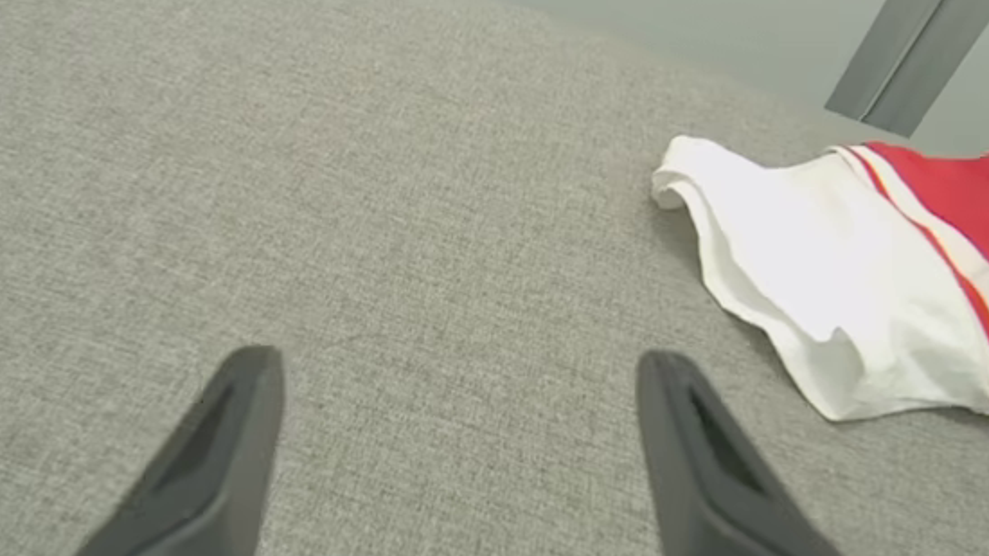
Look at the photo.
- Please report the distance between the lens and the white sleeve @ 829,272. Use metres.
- That's 0.252 metres.
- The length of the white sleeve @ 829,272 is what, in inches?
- It's 4.2 inches long.
